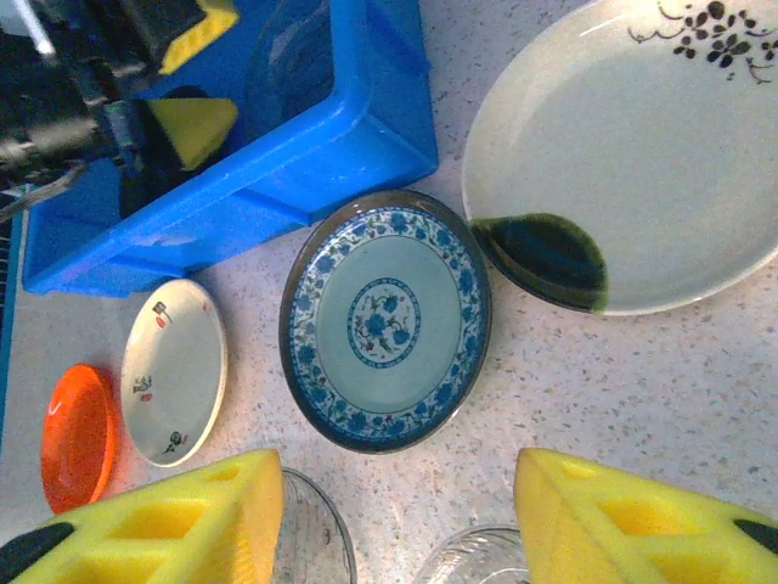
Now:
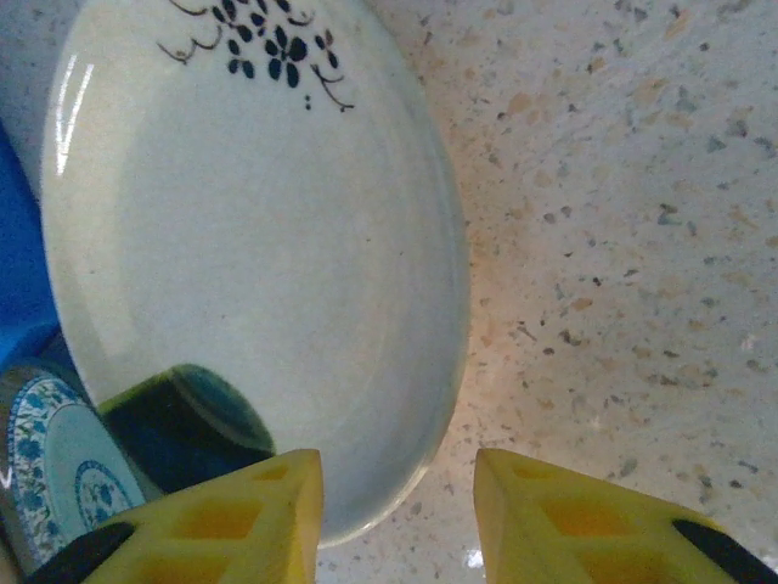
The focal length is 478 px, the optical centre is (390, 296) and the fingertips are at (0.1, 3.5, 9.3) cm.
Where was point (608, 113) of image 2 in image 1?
out of view
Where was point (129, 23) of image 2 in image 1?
[616, 14]
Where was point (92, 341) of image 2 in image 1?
[477, 183]
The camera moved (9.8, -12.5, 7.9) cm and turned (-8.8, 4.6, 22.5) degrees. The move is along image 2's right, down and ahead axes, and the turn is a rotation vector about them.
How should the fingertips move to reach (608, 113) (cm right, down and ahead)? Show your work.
Match in image 1: out of view, so can't triangulate
Depth by eye ≈ 8.1 cm
Right of the camera = (x - centre x) × depth / focal length = (608 - 390) × 8.1 / 478 = 3.7 cm
Down from the camera = (y - centre y) × depth / focal length = (113 - 296) × 8.1 / 478 = -3.1 cm
Offset = (right, down, depth) - fingertips = (3.7, -3.1, 8.1) - (0.1, 3.5, 9.3) = (3.6, -6.6, -1.2) cm
Would the fingertips close on that exact spot? no
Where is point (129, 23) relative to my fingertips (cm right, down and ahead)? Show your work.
Match in image 1: (616, 14)
Lens distortion: small
With the camera's turn undone = (616, 14) rotated by (8.8, -4.6, -22.5) degrees = (446, -152)
Parallax in x = 446 - 129 = 317 px
Pixels from centre = 446 - 390 = 56 px
Depth = (focal length × move right - pixels from centre × move ahead) / parallax = (478 × 9.8 - 56 × 7.9) / 317 = (4684.4 - 442.4) / 317 = 4242 / 317 = 13.4 cm
Right of the camera ≈ -7.4 cm
Down from the camera ≈ -7.8 cm
Offset = (right, down, depth) - fingertips = (-7.4, -7.8, 13.4) - (0.1, 3.5, 9.3) = (-7.5, -11.3, 4.1) cm
Would the fingertips close on that exact spot? no
